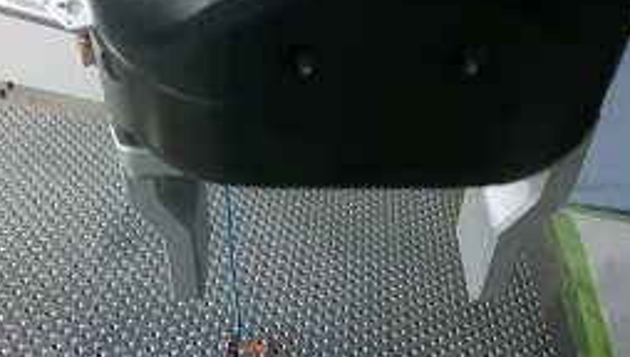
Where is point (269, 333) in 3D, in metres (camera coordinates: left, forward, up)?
(0.045, 0.727, -0.152)

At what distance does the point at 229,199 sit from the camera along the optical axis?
2.997ft

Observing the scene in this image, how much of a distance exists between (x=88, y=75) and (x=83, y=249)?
0.879 metres

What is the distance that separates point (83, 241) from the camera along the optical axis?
79.5 cm

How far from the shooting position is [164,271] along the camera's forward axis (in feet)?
2.552

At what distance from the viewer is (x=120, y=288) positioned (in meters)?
0.740

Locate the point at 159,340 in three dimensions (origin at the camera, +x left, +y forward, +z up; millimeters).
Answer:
(144, 687, -151)

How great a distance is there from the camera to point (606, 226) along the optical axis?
1073 millimetres

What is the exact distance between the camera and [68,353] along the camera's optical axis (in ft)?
2.128

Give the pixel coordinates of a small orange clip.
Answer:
[251, 348]

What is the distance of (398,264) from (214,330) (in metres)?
0.259

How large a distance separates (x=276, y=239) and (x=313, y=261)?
2.13 inches

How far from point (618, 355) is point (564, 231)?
0.247 m

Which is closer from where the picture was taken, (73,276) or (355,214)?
(73,276)

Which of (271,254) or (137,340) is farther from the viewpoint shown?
(271,254)

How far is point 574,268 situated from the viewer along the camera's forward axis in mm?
952

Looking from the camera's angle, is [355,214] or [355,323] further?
[355,214]

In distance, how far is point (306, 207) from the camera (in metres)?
0.950
